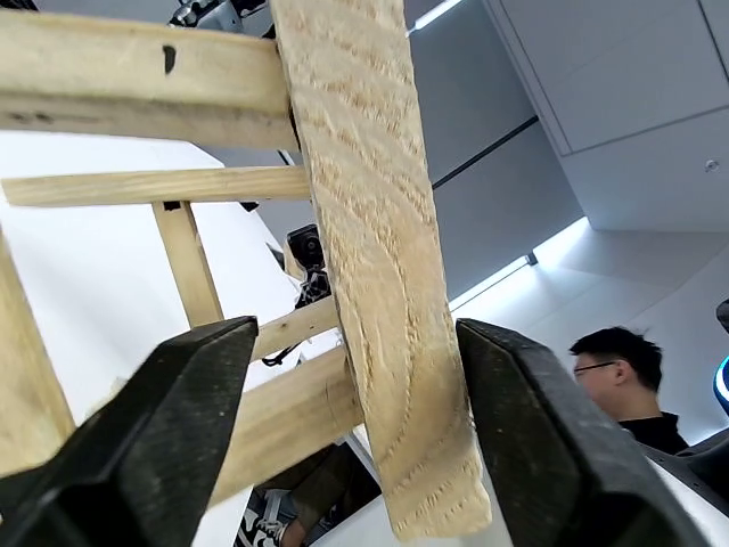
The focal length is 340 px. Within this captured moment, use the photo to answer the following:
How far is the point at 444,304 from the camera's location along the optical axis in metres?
0.089

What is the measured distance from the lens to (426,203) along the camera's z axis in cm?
8.9

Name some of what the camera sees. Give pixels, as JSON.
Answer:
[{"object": "crossbars", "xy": [149, 186]}]

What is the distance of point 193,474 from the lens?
6.7 cm

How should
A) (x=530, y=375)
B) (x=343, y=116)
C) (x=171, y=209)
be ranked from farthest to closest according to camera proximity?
(x=171, y=209)
(x=343, y=116)
(x=530, y=375)

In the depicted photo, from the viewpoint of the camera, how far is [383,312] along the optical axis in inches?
3.46

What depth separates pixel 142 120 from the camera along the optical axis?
0.087 metres

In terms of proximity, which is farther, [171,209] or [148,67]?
[171,209]

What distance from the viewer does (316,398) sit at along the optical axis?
0.401 ft

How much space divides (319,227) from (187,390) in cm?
4.7

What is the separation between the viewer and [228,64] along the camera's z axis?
8.8 cm

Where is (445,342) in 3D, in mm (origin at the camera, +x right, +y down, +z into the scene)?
(21, 11, 89)

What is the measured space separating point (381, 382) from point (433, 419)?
0.017m

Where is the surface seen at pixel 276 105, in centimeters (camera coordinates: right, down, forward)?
(-2.3, -5.1, 9.1)

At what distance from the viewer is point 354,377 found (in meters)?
0.090

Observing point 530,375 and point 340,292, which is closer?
point 530,375

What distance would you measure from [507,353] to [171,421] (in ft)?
0.210
